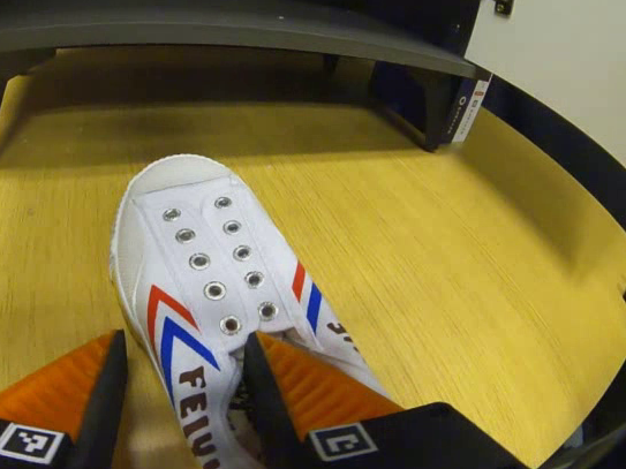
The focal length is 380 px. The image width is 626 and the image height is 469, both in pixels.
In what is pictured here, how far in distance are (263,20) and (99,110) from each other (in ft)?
0.612

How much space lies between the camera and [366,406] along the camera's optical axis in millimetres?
106

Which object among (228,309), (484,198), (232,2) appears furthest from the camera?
(484,198)

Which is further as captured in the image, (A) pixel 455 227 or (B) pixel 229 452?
(A) pixel 455 227

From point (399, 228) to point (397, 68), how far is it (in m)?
0.255

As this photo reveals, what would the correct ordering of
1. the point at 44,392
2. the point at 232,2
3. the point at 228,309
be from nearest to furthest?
the point at 44,392, the point at 228,309, the point at 232,2

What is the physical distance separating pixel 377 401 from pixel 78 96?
379mm

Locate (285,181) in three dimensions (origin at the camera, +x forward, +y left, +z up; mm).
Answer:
(289, 21, 47)

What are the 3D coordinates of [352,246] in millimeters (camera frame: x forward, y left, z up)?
(262, -28, -10)

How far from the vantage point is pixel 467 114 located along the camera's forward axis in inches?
16.31

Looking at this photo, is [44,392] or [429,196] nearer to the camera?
[44,392]

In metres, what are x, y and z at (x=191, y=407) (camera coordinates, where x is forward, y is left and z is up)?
(0.120, 0.038, -0.075)

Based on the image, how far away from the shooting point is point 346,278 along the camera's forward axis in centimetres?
24.0

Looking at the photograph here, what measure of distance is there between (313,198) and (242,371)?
0.176 meters

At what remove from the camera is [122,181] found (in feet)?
0.762

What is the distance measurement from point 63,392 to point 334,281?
0.173 meters

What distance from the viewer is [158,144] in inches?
10.69

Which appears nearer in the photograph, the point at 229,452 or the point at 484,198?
the point at 229,452

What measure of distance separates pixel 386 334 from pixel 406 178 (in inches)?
7.29

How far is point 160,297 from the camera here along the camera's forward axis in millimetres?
142

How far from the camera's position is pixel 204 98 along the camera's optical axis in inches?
13.57

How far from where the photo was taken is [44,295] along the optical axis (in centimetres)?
15.8

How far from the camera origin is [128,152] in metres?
0.255
